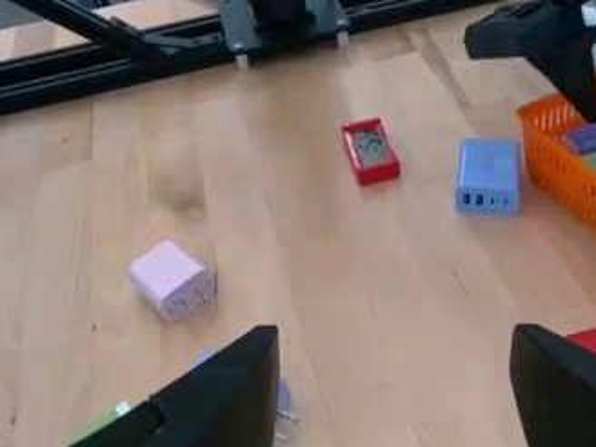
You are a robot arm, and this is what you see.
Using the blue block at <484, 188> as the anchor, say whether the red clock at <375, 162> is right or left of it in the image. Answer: left
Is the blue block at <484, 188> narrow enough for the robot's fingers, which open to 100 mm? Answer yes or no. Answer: yes
